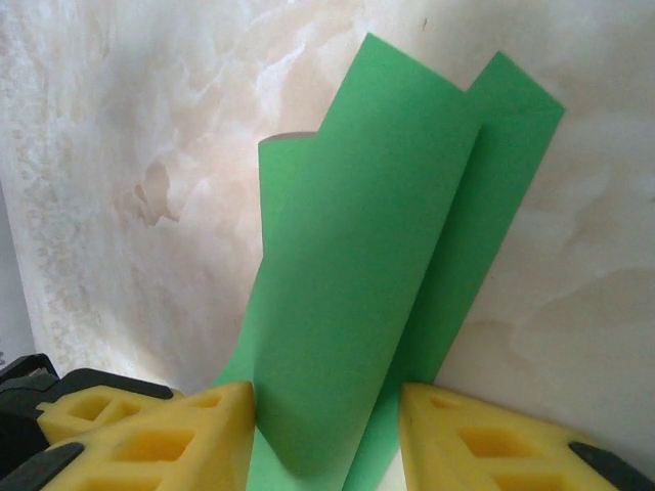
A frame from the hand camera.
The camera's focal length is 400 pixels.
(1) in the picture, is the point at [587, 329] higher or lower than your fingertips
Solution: Higher.
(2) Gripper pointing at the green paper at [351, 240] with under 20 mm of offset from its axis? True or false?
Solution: False.
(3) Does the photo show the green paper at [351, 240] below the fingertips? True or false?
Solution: False.
